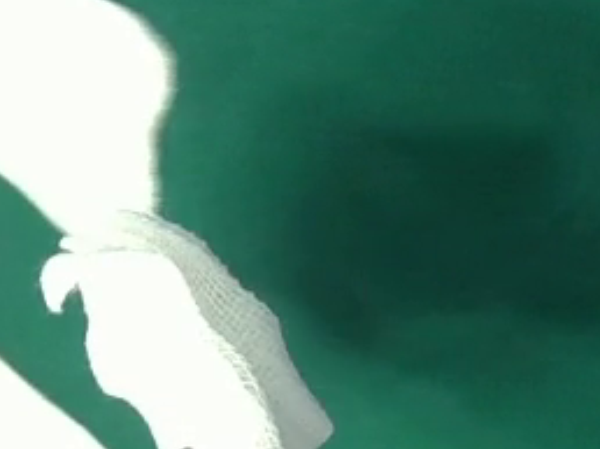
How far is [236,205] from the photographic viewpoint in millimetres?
171

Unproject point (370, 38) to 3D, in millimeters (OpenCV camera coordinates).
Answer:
(9, -25, 130)

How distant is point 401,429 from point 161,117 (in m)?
0.080

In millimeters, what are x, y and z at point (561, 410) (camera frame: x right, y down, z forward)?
(45, 32, 157)

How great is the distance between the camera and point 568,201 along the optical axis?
129mm

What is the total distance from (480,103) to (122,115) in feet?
0.239

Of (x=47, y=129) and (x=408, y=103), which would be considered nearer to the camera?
(x=408, y=103)

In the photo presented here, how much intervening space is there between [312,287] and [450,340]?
0.092 feet

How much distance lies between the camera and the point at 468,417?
17.3 centimetres

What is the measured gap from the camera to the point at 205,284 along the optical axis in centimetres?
11.8

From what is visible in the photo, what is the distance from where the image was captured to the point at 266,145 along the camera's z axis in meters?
0.156

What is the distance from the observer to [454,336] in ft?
0.525

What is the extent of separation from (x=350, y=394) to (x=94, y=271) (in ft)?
0.271

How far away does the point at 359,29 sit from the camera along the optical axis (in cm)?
13.0

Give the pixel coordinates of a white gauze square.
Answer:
[166, 331]

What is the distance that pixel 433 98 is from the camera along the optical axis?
5.14 inches

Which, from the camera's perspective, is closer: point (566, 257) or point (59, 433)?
point (566, 257)

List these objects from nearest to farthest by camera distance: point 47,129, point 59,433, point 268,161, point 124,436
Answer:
point 268,161 < point 47,129 < point 124,436 < point 59,433
